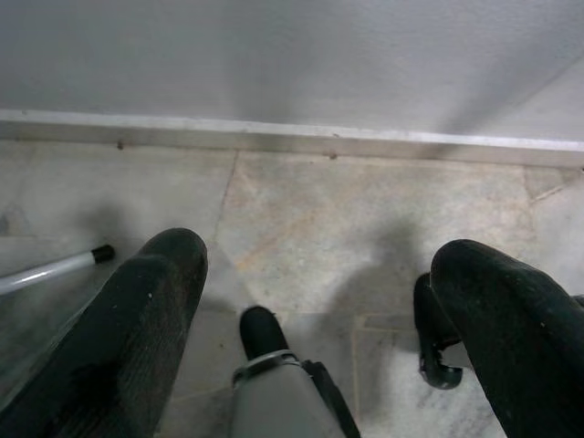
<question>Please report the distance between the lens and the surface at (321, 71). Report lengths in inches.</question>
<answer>17.3</answer>
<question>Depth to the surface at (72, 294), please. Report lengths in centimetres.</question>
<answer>62.0</answer>
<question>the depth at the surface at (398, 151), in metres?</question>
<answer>0.650</answer>
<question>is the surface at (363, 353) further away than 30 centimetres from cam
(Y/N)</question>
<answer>Y</answer>
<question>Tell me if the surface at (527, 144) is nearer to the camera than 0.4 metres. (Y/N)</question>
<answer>N</answer>
